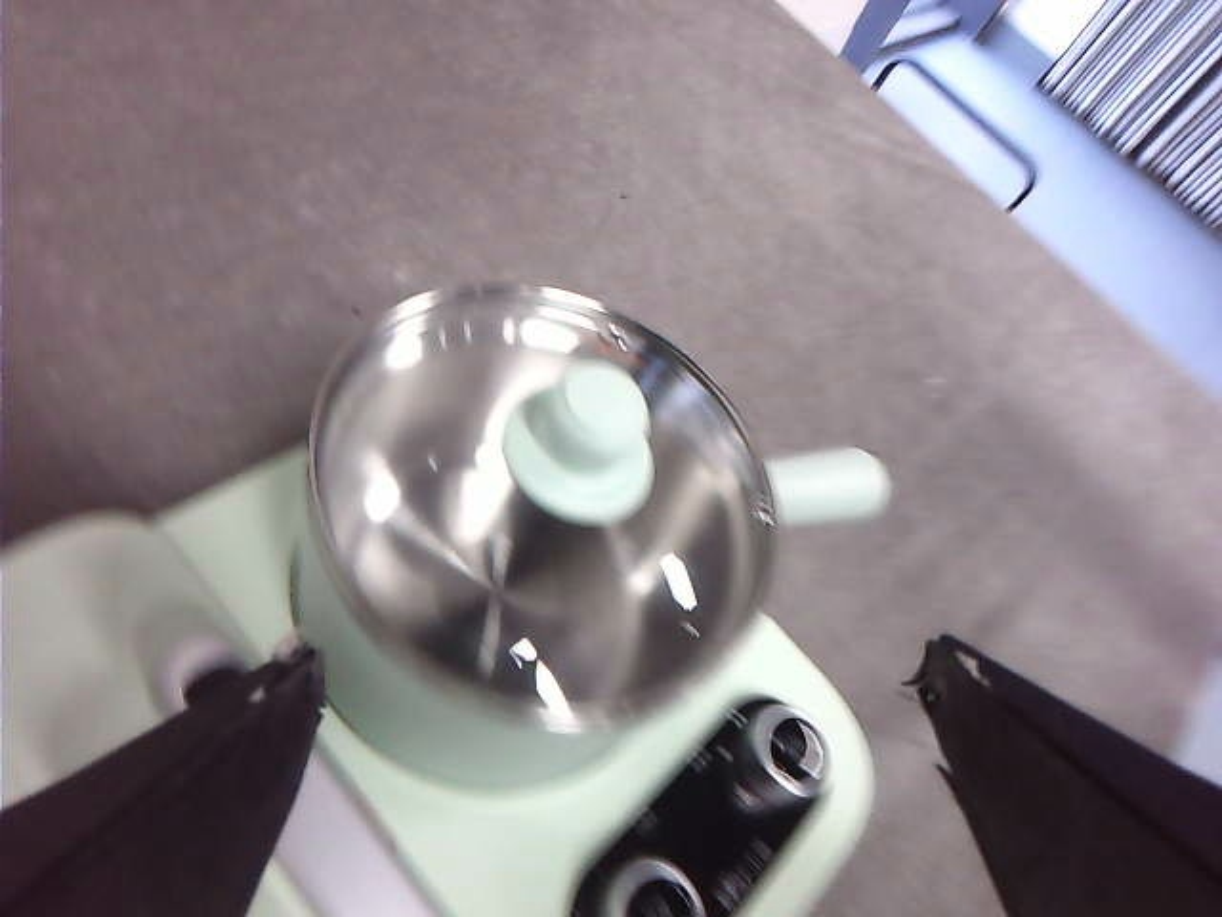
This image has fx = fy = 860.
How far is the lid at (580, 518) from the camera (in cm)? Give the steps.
True span ≈ 15.3 cm
Endpoints: (318, 402), (756, 596)
Span in pixels = √((756 − 318)² + (596 − 402)²) = 479 px
Distance from the camera = focal length × true span ÷ span in pixels = 860 × 15.3 ÷ 479 = 27.5 cm
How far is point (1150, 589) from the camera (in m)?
0.584
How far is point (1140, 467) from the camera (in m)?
0.657
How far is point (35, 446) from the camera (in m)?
0.371
